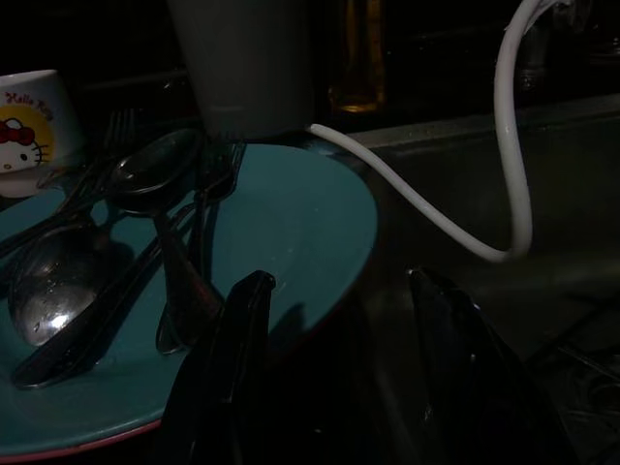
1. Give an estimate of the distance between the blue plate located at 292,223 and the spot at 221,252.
Approximately 4.0 cm.
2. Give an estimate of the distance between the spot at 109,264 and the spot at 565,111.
Approximately 43.3 cm.
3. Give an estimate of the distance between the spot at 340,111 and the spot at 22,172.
Approximately 28.7 cm.
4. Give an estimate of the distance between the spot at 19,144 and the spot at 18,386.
Approximately 23.2 cm.
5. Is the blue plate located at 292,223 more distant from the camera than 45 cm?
No.
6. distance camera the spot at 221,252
Approximately 20.4 cm.
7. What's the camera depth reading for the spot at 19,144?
Approximately 29.4 cm.
